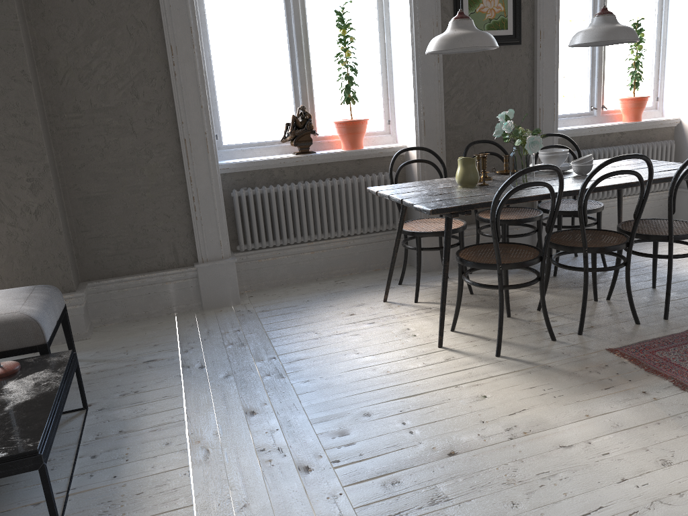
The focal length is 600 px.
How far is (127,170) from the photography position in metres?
3.56

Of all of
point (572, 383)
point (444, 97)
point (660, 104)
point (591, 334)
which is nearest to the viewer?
point (572, 383)

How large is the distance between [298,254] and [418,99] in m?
1.35

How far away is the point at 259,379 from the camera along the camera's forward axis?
2820mm

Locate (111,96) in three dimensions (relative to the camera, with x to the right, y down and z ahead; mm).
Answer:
(-1496, -935, 3443)

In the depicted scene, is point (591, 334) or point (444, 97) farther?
point (444, 97)

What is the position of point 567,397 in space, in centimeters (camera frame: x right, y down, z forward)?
(82, 58, 247)

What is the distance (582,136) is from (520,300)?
1.91 m

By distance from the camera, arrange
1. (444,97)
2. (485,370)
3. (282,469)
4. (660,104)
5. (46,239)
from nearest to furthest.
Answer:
(282,469) < (485,370) < (46,239) < (444,97) < (660,104)

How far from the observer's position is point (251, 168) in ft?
13.1

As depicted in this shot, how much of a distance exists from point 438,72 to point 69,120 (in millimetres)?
2320

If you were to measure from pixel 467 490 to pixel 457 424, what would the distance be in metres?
0.40

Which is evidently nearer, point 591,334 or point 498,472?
point 498,472

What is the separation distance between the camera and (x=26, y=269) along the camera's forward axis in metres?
3.32

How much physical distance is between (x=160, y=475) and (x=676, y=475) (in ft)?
5.78

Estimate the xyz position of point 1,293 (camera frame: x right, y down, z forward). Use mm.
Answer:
(-1754, 171, 2830)

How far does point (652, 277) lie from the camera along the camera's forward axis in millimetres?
3859

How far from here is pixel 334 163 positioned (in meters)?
4.19

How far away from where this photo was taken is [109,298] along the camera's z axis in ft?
12.0

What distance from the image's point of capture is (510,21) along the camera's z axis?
13.6 ft

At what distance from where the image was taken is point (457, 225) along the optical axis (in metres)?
3.73

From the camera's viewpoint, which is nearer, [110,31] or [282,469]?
[282,469]

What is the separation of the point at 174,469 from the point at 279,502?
0.47 meters
